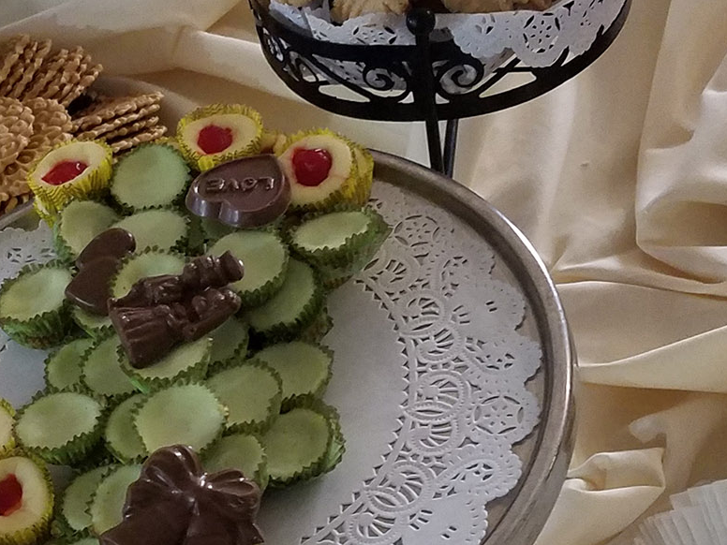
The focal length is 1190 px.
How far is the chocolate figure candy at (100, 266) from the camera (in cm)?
70.0
